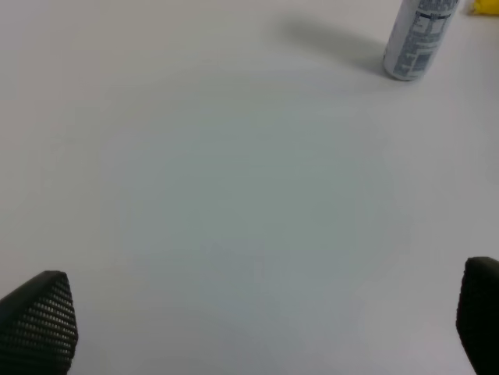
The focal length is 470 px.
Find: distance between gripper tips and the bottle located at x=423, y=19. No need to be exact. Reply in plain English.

Straight-line range from the fingertips to the bottle located at x=423, y=19: 397 mm.

